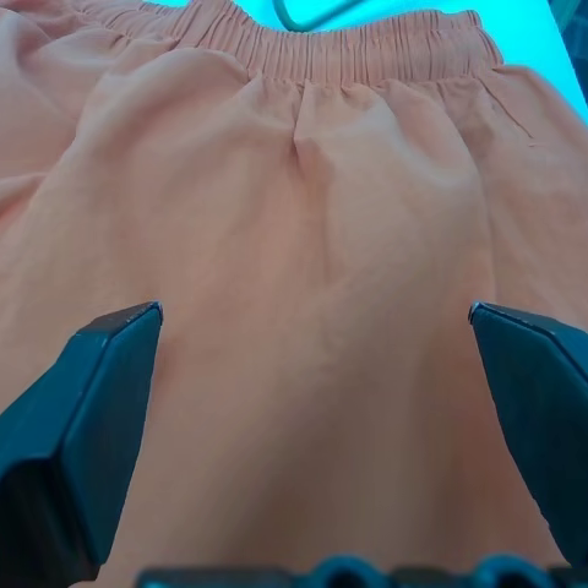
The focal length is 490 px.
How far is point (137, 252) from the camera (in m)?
0.146
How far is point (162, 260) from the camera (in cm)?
14.5
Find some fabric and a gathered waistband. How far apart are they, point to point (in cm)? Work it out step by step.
Fabric: pixel (316, 196), depth ≈ 15.2 cm
Gathered waistband: pixel (423, 45), depth ≈ 20.1 cm
Gap in the image plane ≈ 8.9 cm
Depth gap = 20.1 - 15.2 = 4.9 cm
Distance = √(gap in the image plane² + depth gap²) = √(8.9² + 4.9²) = 10.2 cm
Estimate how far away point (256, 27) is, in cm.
21.2
